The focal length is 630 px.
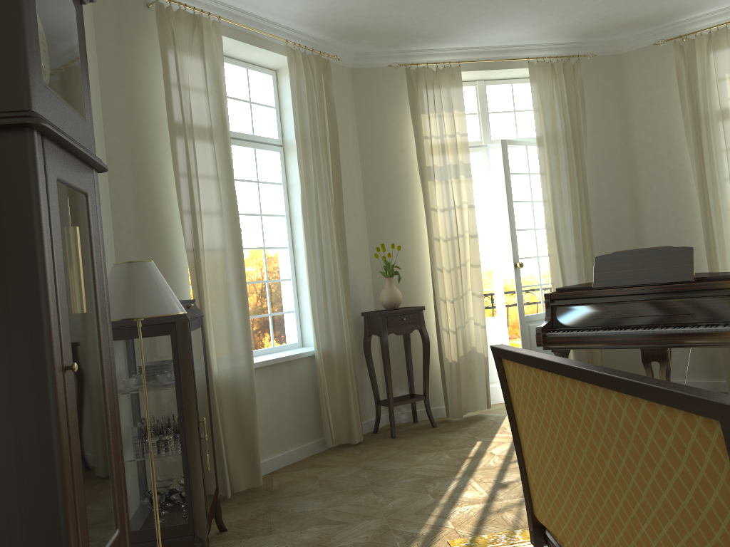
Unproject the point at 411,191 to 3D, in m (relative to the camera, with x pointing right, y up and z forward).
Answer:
(0.46, 0.80, 6.23)

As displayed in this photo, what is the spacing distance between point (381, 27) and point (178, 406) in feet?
12.7

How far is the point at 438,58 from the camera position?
6254mm

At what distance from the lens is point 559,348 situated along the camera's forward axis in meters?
4.86

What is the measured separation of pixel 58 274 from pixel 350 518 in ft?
8.98

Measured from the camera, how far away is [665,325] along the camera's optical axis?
457 cm

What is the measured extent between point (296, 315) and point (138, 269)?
3253mm

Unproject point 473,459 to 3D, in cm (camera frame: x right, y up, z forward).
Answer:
(81, -138, 470)

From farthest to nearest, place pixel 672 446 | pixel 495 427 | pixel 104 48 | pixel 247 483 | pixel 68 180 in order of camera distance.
1. pixel 495 427
2. pixel 247 483
3. pixel 104 48
4. pixel 68 180
5. pixel 672 446

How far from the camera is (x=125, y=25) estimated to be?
4.22 meters

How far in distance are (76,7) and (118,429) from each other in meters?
1.28

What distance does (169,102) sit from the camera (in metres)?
4.24

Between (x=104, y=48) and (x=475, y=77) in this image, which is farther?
(x=475, y=77)

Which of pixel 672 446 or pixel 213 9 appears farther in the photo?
pixel 213 9

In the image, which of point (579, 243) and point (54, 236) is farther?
point (579, 243)

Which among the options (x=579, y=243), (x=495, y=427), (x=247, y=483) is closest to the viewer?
(x=247, y=483)

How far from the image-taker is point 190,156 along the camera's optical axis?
4.36 m

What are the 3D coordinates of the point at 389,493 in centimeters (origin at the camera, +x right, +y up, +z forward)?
(16, -143, 412)

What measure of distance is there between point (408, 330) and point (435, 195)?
133 centimetres

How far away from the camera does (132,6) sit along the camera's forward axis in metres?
4.29

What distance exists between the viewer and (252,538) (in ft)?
11.7

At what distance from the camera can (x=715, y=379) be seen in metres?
6.15

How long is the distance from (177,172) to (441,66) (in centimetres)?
320
